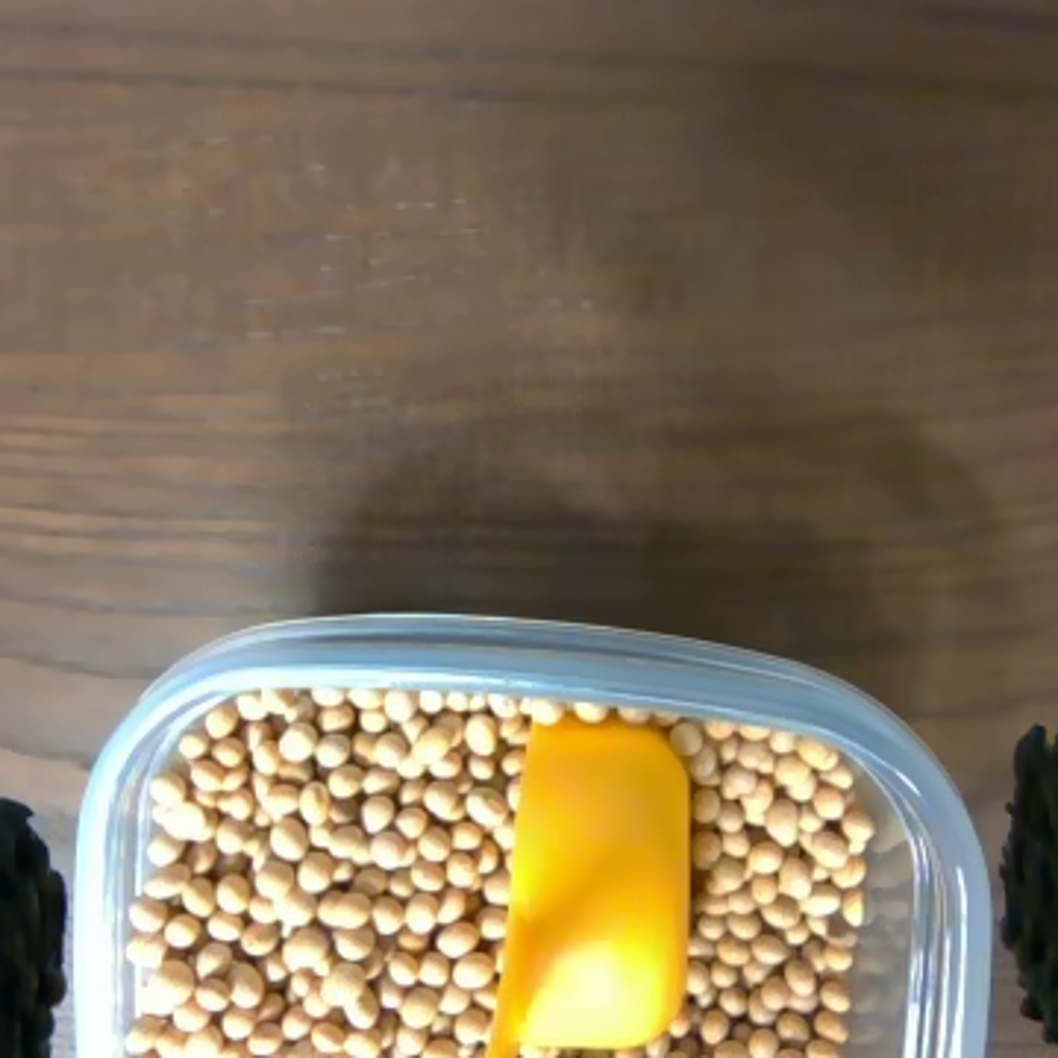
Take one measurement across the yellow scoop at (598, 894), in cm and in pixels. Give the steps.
Real size ≈ 3.1 cm
Edge pixels: (514, 884), (686, 905)
Apparent size = √((686 - 514)² + (905 - 884)²) = 173 px
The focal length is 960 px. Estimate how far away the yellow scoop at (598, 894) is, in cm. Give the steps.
Depth = focal length · real size / apparent size = 960 · 3.1 / 173 = 17.2 cm
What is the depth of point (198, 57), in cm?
23.2
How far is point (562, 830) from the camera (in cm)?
16.8
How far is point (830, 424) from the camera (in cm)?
22.1
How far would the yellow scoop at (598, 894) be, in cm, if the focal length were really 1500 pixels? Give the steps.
Depth = focal length · real size / apparent size = 1500 · 3.1 / 173 = 26.9 cm
